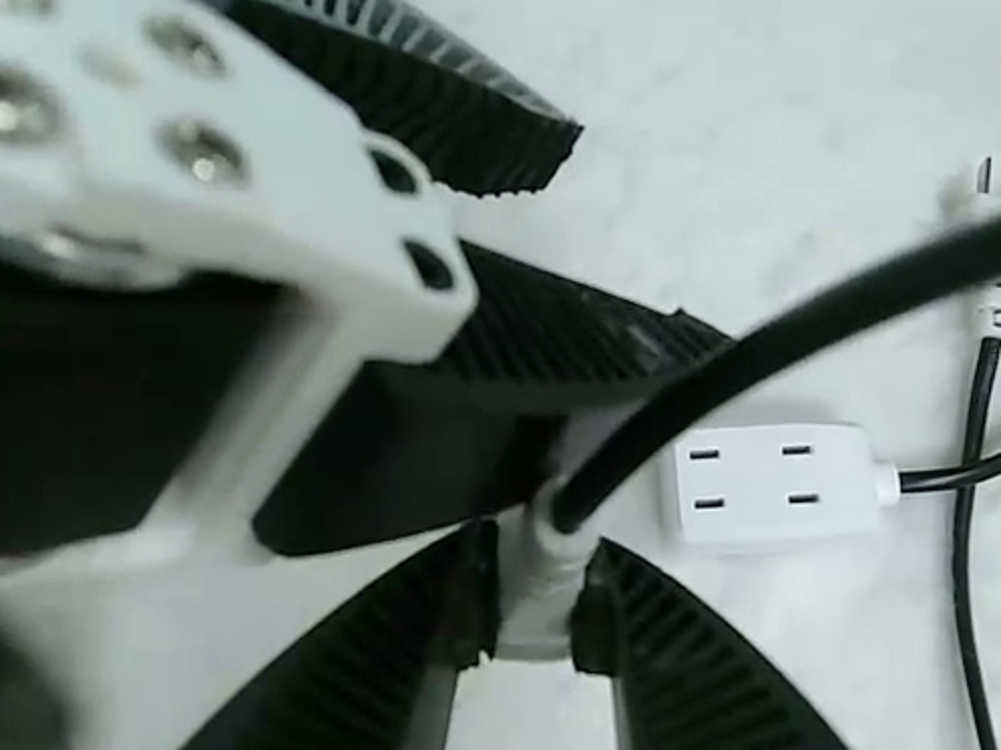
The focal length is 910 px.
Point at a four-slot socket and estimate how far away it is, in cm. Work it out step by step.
Position in the image: (768, 485)
Edges: (665, 493), (897, 478)
Span in pixels = √((897 - 665)² + (493 - 478)²) = 232 px
Physical span ≈ 5.7 cm
Depth = focal length · physical span / span in pixels = 910 · 5.7 / 232 = 22.4 cm
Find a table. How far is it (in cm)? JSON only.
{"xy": [819, 83], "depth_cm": 28.6}
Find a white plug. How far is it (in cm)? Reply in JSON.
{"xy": [533, 606], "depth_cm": 12.4}
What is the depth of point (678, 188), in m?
0.275
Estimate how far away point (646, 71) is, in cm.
29.3
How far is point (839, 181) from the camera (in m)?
0.271
